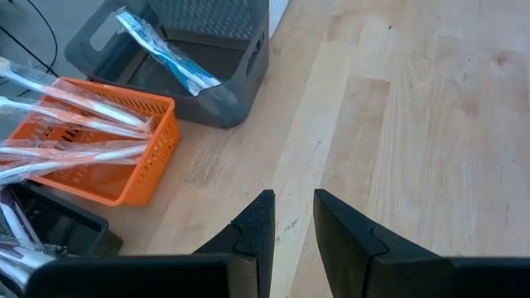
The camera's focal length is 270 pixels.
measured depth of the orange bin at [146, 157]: 9.5 inches
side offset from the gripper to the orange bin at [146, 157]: Left by 4.7 inches
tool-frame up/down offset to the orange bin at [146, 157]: Down by 1.3 inches
